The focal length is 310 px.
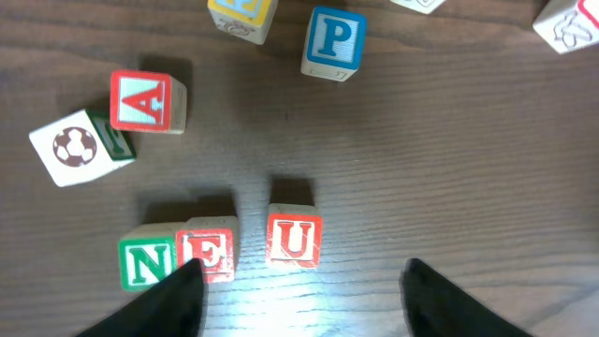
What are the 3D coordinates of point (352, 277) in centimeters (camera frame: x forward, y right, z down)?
(20.6, 3.4, 7.4)

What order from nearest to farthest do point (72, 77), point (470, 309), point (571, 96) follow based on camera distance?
point (470, 309), point (72, 77), point (571, 96)

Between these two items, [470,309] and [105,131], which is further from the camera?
[105,131]

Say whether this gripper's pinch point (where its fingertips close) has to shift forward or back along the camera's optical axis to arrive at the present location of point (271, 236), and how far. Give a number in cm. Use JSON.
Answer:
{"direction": "forward", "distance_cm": 7.3}

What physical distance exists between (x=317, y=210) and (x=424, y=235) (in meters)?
0.08

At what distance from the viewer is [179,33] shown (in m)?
0.18

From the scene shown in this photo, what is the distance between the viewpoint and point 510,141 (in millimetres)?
209

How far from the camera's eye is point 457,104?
0.667ft

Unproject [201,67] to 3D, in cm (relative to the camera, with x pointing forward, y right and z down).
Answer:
(18.5, -6.1, -6.2)

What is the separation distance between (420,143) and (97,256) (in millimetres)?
220

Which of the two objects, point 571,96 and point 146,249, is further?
point 571,96

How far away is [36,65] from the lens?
176 mm

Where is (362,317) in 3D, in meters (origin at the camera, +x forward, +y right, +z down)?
(0.209, 0.042, 0.103)

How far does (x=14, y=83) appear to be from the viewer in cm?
17.6

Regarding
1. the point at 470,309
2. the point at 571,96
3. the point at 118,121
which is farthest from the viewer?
the point at 571,96

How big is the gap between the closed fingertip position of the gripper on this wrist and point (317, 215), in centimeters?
7.7

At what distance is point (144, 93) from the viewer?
0.15 meters

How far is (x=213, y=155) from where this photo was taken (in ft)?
0.63

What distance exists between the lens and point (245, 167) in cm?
19.3

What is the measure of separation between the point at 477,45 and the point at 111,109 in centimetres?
22.5

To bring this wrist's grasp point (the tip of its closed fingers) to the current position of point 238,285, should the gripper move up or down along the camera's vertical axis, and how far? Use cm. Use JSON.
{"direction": "down", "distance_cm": 4.3}

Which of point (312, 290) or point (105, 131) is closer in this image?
point (105, 131)

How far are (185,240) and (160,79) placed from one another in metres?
0.09

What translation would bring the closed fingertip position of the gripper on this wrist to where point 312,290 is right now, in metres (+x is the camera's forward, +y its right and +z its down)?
(0.109, 0.008, 0.048)

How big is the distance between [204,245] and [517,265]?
21.7cm

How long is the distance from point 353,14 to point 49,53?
17.7 cm

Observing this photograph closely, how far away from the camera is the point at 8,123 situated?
177mm
